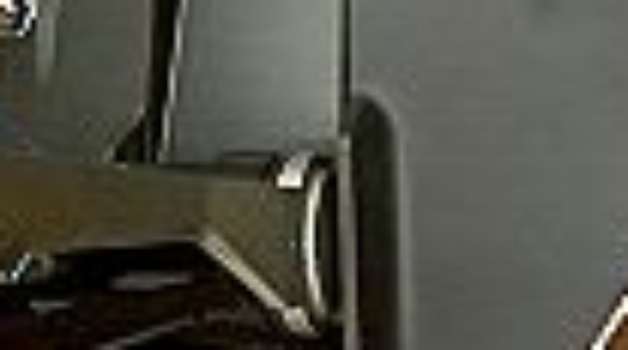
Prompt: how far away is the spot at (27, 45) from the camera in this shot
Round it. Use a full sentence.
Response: By my estimate, the spot at (27, 45) is 0.54 metres from the camera.

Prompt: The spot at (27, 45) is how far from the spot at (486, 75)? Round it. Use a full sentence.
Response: Taking depth into account, the spot at (486, 75) and the spot at (27, 45) are 0.45 metres apart.

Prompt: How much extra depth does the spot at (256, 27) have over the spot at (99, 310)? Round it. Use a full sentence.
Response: How much farther the spot at (256, 27) is than the spot at (99, 310) from the camera: 0.28 metres.

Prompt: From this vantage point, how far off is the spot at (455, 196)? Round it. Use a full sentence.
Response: In this image, the depth of the spot at (455, 196) is roughly 0.39 metres.

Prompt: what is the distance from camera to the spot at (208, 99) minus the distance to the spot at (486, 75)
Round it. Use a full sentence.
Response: The extra depth of the spot at (208, 99) over the spot at (486, 75) is 0.10 metres.

